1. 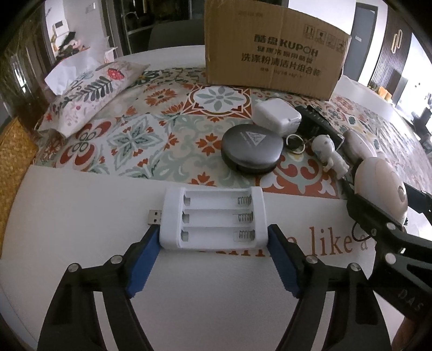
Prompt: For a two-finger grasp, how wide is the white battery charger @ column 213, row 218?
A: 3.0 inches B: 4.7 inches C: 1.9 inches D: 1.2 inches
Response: C

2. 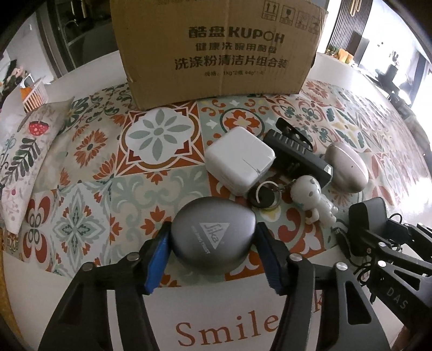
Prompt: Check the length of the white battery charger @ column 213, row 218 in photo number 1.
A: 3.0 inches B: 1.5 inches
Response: A

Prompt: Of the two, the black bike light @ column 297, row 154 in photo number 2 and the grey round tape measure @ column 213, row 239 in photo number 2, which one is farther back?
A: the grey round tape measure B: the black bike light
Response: B

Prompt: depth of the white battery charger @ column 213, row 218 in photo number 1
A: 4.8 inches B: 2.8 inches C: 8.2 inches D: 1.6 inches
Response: A

